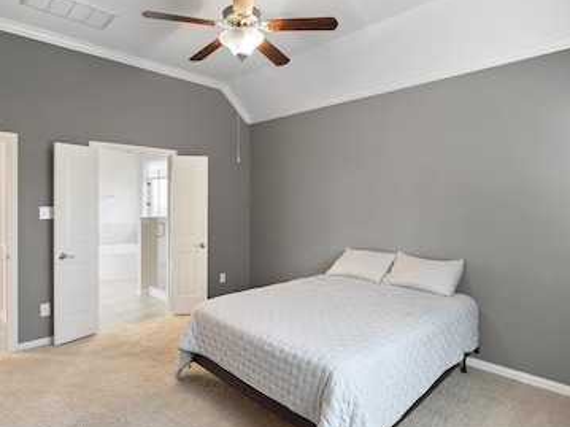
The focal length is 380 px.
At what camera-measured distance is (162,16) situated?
2.30 meters

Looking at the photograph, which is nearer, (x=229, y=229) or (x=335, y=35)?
(x=335, y=35)

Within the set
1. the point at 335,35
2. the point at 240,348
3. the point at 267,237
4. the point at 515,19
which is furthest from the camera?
the point at 267,237

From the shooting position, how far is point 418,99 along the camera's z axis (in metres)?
3.80

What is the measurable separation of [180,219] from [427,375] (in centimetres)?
327

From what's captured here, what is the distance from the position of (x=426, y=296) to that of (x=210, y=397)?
6.25 feet

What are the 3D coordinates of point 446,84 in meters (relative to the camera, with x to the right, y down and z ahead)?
(1.49, -1.20, 3.61)

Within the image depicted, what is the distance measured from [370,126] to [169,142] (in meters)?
2.39

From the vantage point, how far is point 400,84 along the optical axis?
3.90 m

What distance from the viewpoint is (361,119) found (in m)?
4.26

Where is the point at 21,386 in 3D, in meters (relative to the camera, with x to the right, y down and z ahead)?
(-2.01, 1.31, 2.85)

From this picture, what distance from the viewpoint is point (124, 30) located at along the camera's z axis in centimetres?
352

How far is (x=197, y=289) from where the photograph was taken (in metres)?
4.83

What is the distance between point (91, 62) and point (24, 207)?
1.63 metres

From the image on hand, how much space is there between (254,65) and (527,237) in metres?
3.34

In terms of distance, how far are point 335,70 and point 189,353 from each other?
10.3 ft

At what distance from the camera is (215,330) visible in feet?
8.92

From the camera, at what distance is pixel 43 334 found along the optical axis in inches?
145

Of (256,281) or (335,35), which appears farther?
(256,281)

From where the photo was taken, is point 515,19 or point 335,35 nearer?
point 515,19

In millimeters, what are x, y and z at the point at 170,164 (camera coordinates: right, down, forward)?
(-1433, -614, 4663)

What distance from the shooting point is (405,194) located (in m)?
3.93

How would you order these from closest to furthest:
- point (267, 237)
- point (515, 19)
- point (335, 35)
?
point (515, 19) → point (335, 35) → point (267, 237)
